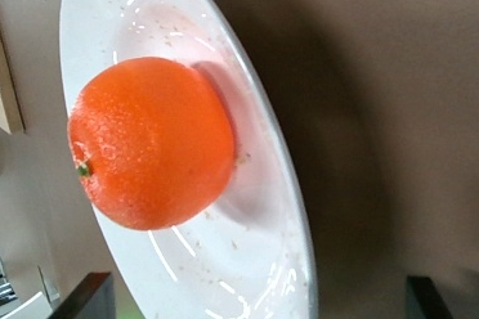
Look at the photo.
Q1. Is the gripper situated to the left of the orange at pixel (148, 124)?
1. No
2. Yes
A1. 1. No

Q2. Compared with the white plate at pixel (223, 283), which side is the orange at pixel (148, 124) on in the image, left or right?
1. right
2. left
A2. 2. left

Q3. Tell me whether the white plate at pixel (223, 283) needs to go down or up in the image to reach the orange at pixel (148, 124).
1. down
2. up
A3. 2. up

